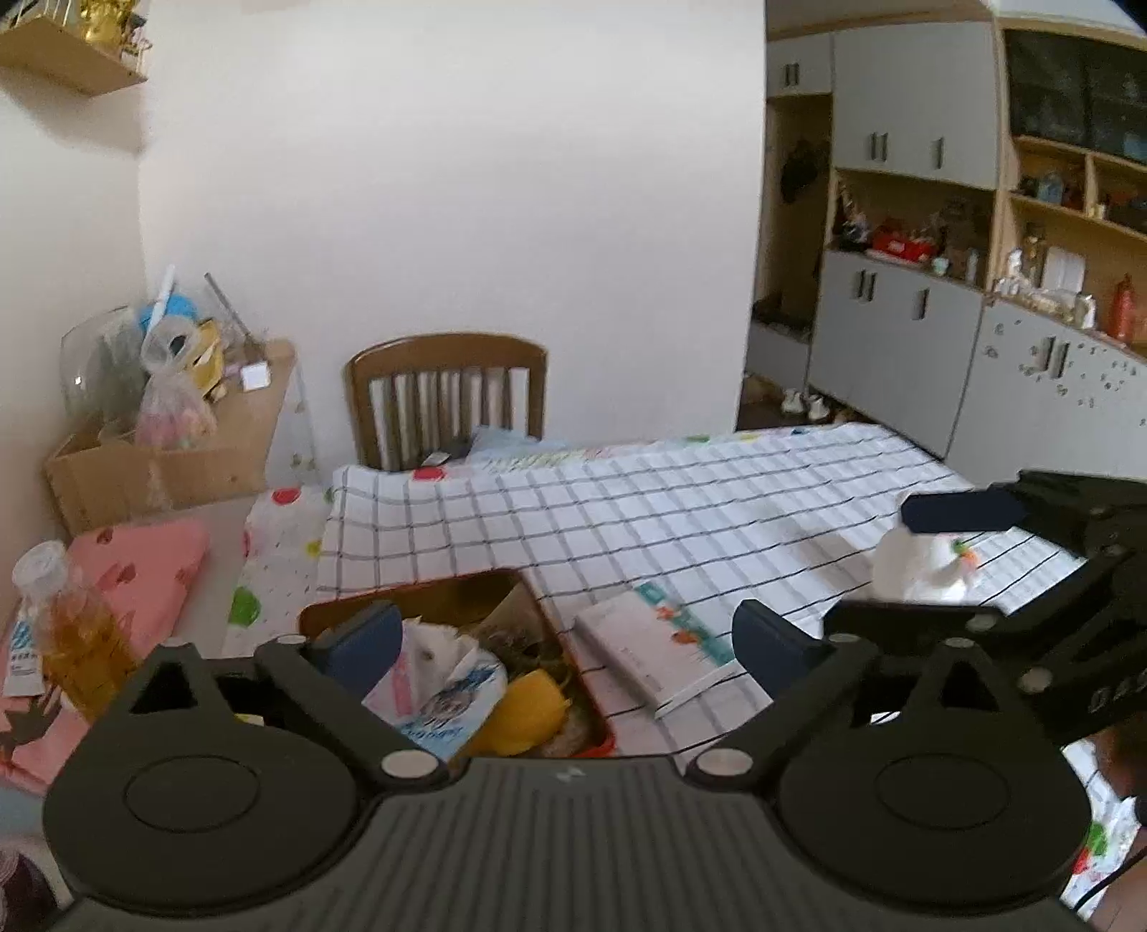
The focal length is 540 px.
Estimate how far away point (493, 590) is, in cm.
42.8
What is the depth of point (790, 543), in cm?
56.1
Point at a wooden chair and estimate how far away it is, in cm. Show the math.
Pixel: (449, 394)
Edge pixels: (350, 415), (546, 375)
Size in pixels = sqrt((546 - 350)**2 + (415 - 375)**2) = 200 px
Actual size ~ 46.6 cm
Depth = focal length * actual size / size in pixels = 540 * 46.6 / 200 = 125.8 cm
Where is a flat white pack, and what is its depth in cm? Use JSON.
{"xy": [642, 645], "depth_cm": 40.2}
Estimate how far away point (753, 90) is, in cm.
118.4
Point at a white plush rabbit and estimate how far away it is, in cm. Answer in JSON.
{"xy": [922, 570], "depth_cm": 40.9}
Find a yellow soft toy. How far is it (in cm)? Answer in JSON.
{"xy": [527, 706], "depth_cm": 30.3}
